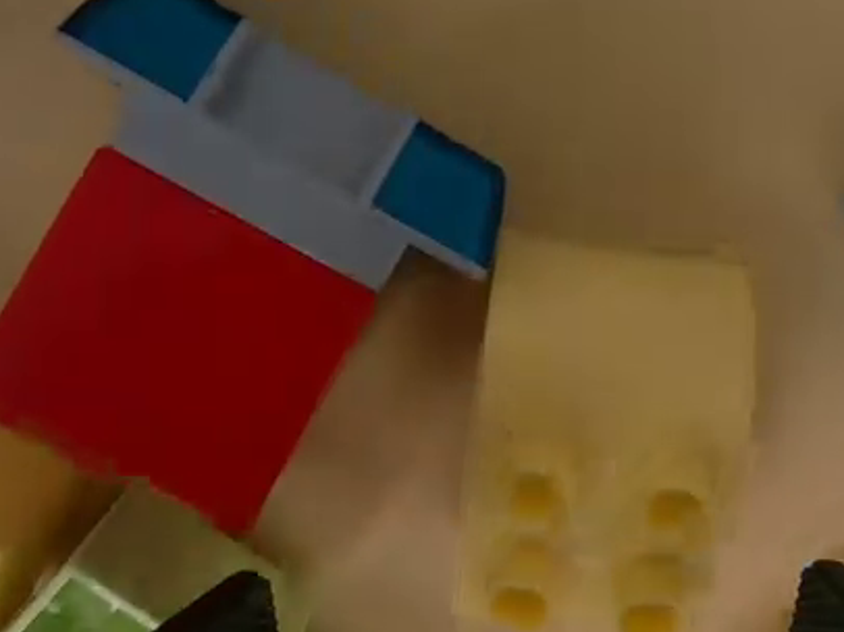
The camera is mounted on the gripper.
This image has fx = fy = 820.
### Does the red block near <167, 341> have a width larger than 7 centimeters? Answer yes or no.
No.

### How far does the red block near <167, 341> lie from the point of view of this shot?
8.7 centimeters.

